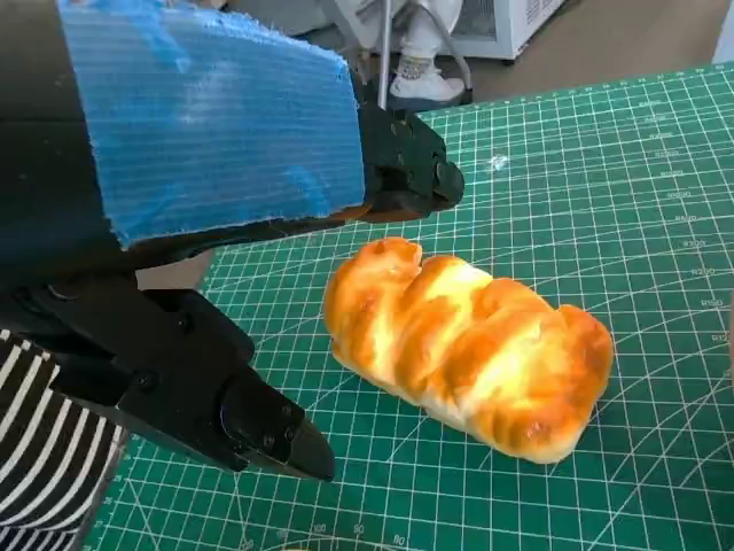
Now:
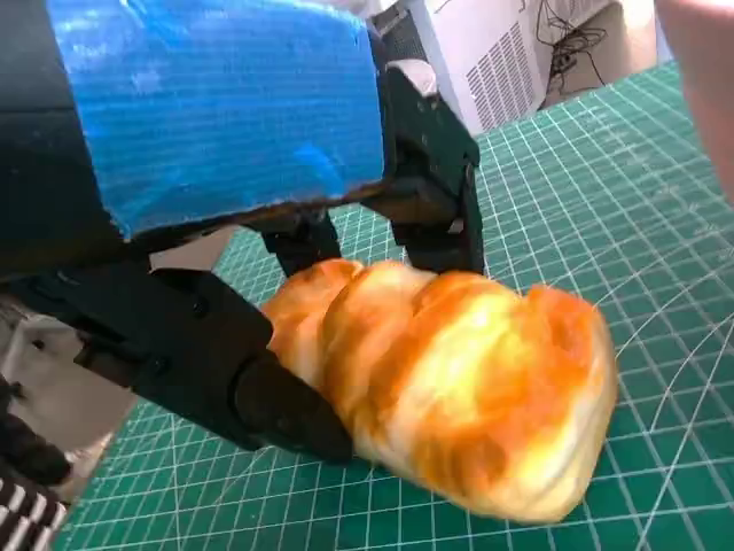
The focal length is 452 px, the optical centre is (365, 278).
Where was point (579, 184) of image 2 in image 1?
[616, 206]
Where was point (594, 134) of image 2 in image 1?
[646, 143]
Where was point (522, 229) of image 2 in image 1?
[552, 244]
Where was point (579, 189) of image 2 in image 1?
[615, 214]
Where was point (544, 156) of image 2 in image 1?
[590, 154]
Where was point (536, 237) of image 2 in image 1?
[563, 258]
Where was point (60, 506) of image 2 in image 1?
hidden
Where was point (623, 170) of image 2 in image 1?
[661, 203]
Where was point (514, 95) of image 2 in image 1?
out of view
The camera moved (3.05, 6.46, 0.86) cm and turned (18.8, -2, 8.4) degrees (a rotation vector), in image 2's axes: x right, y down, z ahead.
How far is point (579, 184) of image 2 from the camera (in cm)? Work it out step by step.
Same point in image 1: (616, 206)
Lens distortion: small
With the camera's turn undone = (616, 206) rotated by (-18.8, 2, -8.4) degrees = (632, 317)
Disparity in y = 317 - 184 = 133 px
Pixels from centre = 317 - 278 = 39 px
Depth = (focal length · move down - pixels from centre · move ahead) / disparity = (452 · 6.46 - 39 · 0.86) / 133 = (2919.92 - 33.54) / 133 = 2886.38 / 133 = 21.7 cm
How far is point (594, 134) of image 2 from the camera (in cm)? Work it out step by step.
Same point in image 1: (646, 143)
Lens distortion: small
With the camera's turn undone = (646, 143) rotated by (-18.8, 2, -8.4) degrees = (640, 255)
Disparity in y = 255 - 134 = 121 px
Pixels from centre = 255 - 278 = -23 px
Depth = (focal length · move down - pixels from centre · move ahead) / disparity = (452 · 6.46 - (-23) · 0.86) / 121 = (2919.92 - (-19.78)) / 121 = 2939.7 / 121 = 24.3 cm
